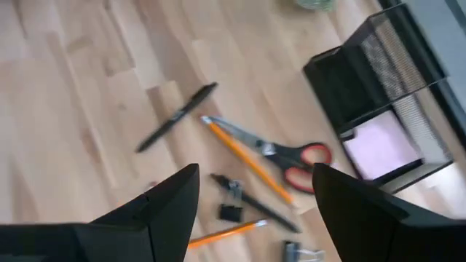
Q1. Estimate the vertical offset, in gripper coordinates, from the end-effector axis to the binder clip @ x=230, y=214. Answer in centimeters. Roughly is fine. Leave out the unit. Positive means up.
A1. -15

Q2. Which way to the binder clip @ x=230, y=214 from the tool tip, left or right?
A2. left

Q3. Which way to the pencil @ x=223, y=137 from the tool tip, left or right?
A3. left

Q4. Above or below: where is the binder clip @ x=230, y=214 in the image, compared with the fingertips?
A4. below

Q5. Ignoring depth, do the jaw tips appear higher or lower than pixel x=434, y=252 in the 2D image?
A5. higher

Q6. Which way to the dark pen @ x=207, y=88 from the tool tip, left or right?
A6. left

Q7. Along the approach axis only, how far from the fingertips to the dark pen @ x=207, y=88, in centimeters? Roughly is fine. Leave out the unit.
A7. 24

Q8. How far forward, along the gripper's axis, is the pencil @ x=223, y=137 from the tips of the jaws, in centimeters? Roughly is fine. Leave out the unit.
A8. 21

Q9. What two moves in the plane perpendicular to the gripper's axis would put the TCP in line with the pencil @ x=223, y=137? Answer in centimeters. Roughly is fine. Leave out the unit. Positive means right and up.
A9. [-3, -7]

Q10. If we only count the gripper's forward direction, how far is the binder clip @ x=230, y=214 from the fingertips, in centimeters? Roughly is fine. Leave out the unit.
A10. 15

